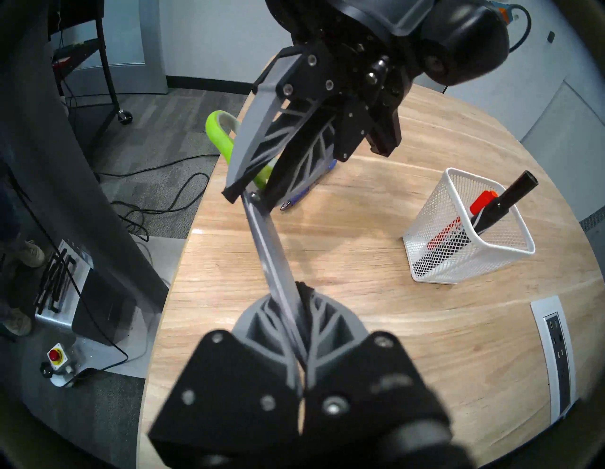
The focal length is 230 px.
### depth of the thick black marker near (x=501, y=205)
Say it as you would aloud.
seventeen centimetres

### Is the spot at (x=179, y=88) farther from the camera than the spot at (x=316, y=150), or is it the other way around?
the spot at (x=179, y=88)

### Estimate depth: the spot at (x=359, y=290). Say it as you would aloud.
twenty-five centimetres

